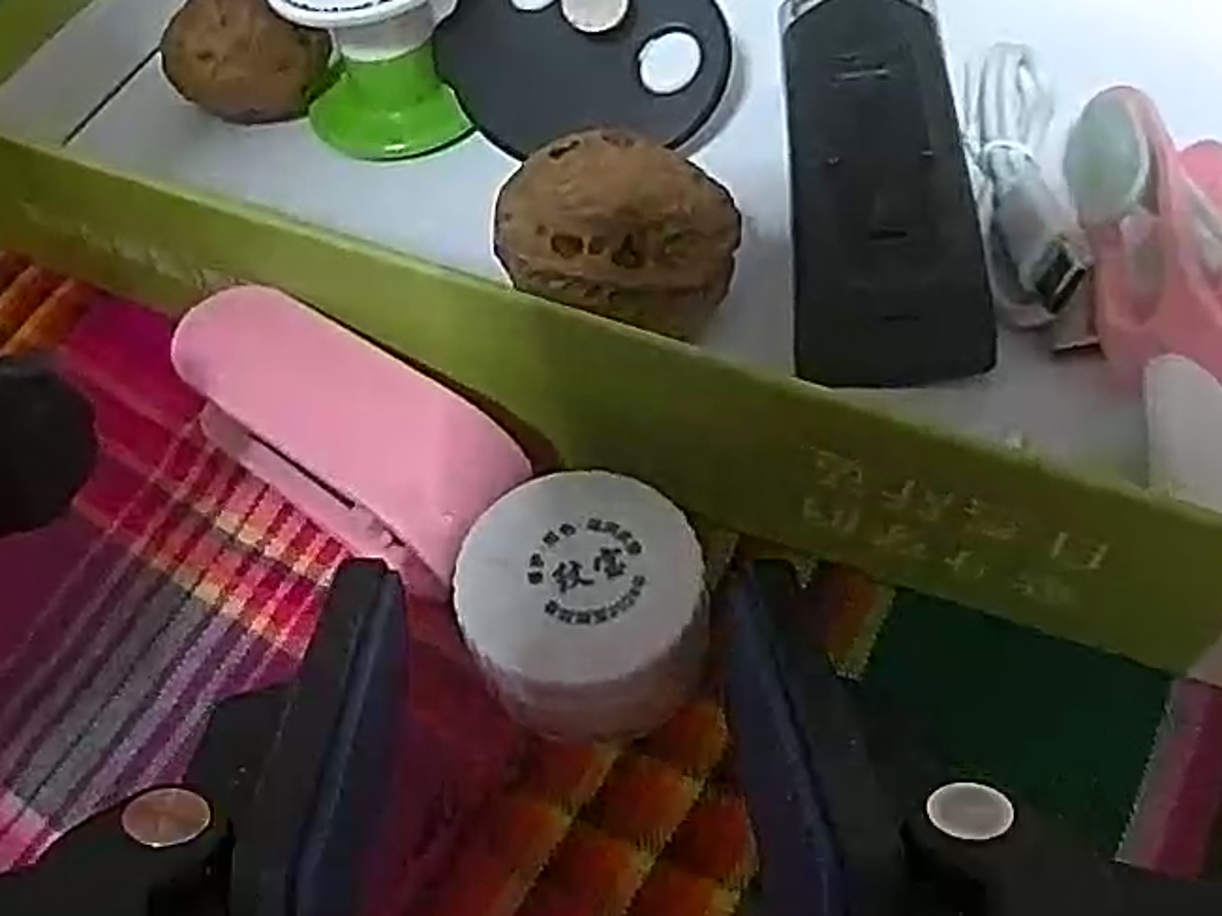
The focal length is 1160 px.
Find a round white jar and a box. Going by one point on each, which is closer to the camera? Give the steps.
Round white jar: pixel (586, 601), depth ≈ 11.7 cm
Box: pixel (263, 250), depth ≈ 13.9 cm
Compare the depths: 11.7 < 13.9
Closer to the camera: round white jar
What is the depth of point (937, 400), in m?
0.15
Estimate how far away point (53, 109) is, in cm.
19.8
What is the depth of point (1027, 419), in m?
0.14
